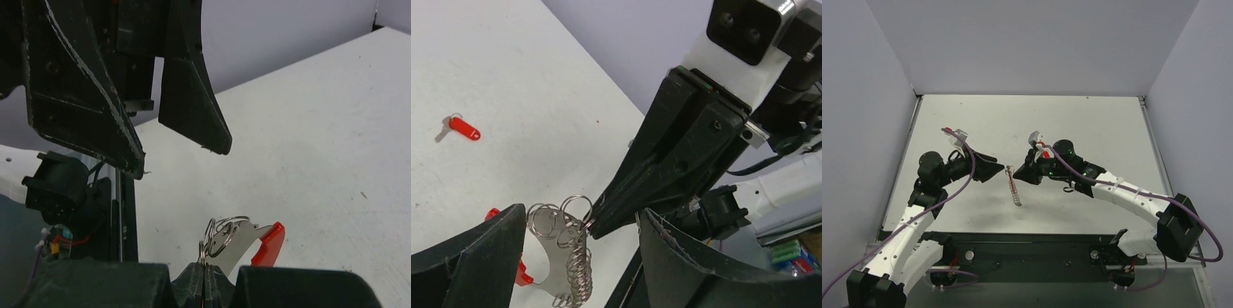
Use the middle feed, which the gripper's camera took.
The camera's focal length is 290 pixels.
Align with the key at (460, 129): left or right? left
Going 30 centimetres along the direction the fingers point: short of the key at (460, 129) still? no
